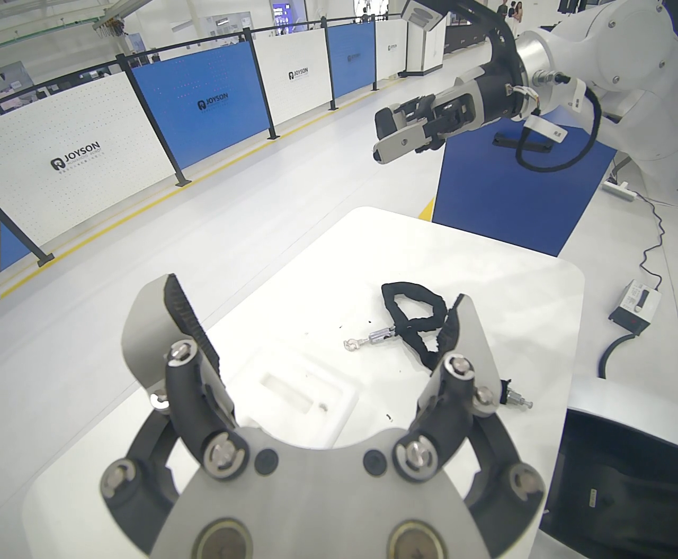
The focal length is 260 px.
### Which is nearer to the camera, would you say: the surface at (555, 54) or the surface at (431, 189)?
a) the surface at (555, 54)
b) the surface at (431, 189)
a)

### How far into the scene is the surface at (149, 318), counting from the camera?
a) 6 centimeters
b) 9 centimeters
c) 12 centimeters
b)

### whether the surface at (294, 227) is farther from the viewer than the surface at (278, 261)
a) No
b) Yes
b)

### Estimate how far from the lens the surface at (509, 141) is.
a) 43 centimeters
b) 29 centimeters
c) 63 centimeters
c)

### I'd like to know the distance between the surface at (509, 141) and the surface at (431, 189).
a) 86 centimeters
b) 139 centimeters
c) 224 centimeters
b)

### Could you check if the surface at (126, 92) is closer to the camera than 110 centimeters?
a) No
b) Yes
a)

